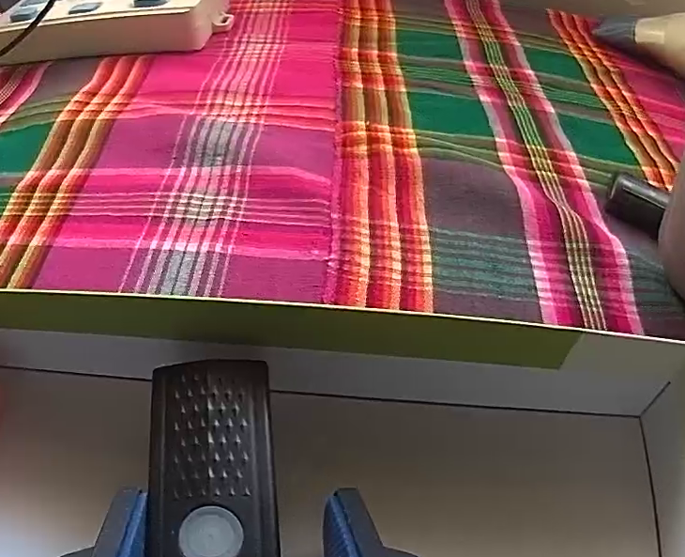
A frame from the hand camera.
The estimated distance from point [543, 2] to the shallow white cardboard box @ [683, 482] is 16 inches.
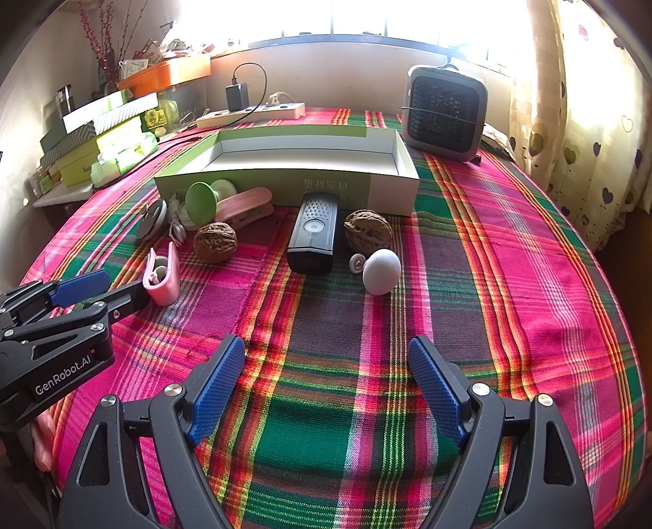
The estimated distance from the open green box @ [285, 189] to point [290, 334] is 5 inches.
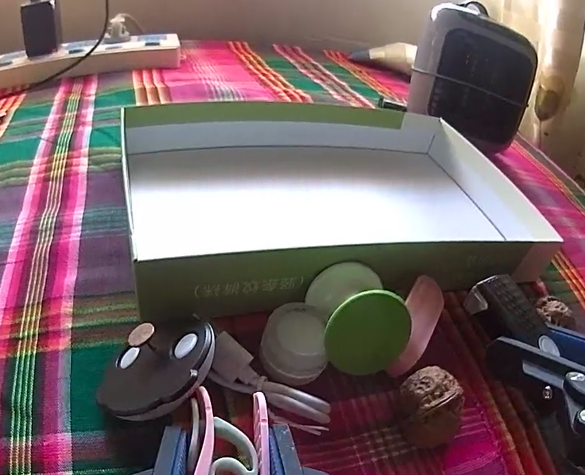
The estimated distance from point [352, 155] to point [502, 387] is 7 inches.
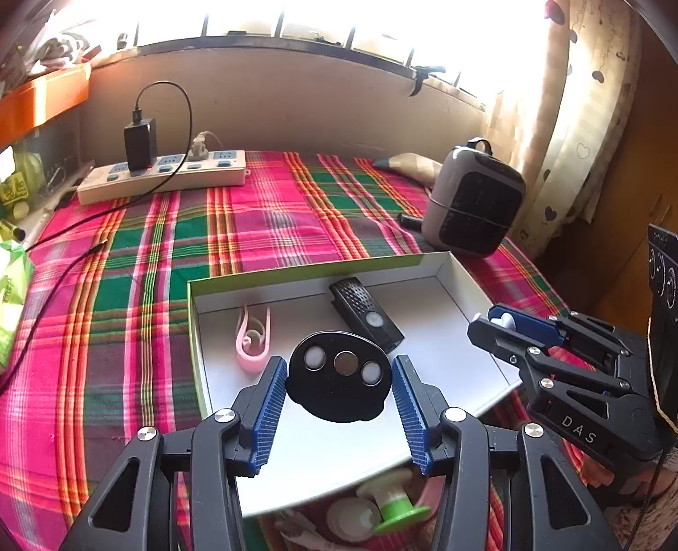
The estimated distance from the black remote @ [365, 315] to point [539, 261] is 39 inches.
